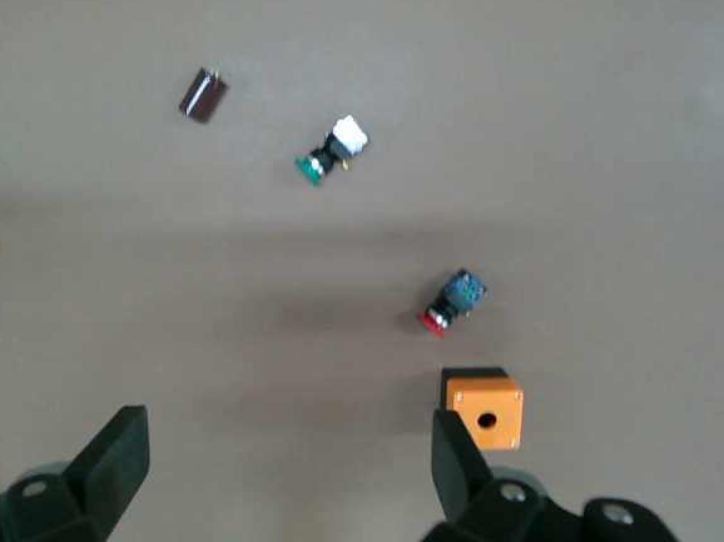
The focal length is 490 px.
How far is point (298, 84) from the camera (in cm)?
53.3
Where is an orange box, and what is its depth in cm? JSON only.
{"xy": [486, 397], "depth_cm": 53.5}
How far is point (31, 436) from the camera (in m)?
0.618
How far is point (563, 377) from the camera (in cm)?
59.7
